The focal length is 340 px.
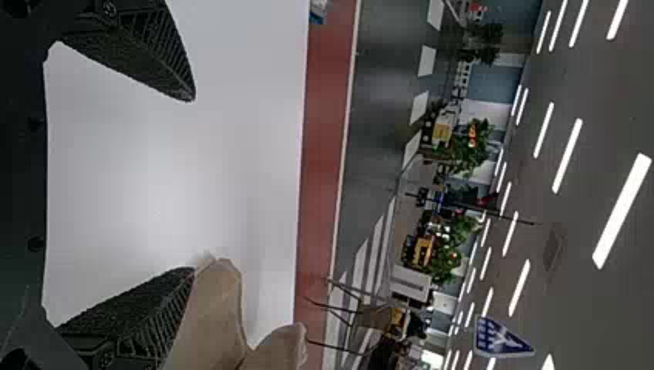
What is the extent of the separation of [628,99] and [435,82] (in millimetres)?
5514

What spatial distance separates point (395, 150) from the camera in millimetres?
6052

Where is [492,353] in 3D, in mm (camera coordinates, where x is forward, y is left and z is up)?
(2882, -1442, -1484)

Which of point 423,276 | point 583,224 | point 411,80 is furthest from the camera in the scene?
point 423,276

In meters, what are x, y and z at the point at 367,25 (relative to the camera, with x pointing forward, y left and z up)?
(3.211, -0.393, 1.529)

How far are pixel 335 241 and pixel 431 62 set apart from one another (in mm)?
5615

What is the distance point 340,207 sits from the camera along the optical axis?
3647 mm

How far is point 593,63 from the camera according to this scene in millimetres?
5520

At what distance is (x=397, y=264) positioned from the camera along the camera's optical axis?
29.341ft

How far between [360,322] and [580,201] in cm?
365.6

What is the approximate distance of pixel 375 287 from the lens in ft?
22.363

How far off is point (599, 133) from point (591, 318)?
8.352 ft

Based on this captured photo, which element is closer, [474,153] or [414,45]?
[414,45]

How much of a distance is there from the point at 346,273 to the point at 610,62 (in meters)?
4.854

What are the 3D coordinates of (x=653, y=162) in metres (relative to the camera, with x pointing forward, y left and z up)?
(3.070, -3.023, 0.195)

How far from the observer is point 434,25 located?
6921 millimetres

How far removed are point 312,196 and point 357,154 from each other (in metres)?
1.179

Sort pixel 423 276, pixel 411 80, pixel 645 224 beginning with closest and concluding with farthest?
pixel 645 224
pixel 411 80
pixel 423 276

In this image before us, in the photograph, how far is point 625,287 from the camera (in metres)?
3.107

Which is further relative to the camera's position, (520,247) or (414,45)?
(520,247)

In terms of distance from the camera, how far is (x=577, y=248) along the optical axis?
4393mm

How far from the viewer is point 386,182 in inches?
232.21

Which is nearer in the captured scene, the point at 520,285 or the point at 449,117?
the point at 520,285
